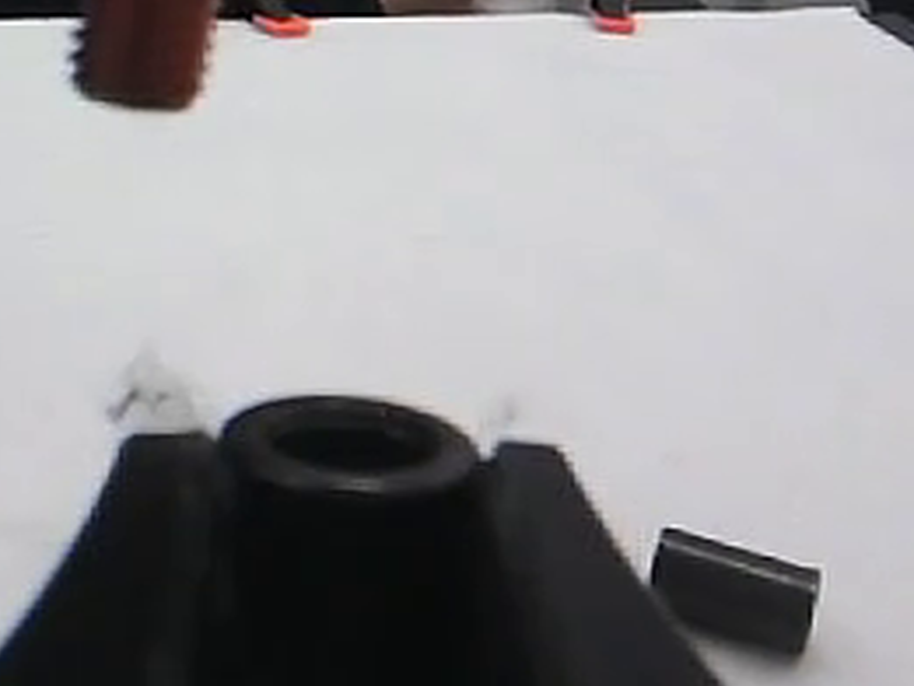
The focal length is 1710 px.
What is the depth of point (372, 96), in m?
0.618
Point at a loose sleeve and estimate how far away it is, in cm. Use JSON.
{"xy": [740, 586], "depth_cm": 35.3}
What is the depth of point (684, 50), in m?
0.700
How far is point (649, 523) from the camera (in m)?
0.392
